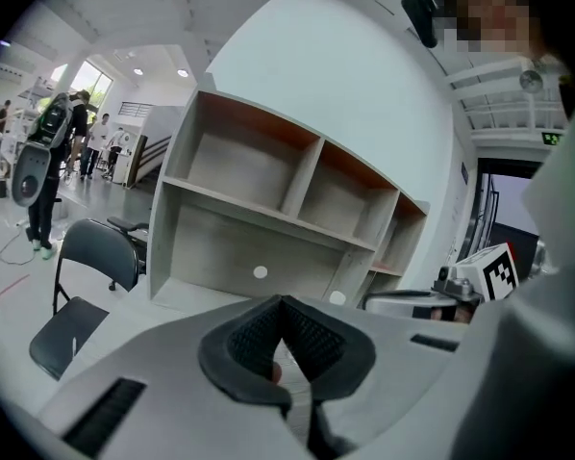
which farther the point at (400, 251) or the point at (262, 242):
the point at (400, 251)
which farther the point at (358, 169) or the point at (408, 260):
the point at (408, 260)
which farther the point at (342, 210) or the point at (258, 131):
the point at (342, 210)
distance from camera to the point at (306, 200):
47 cm
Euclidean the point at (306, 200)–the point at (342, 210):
15 cm
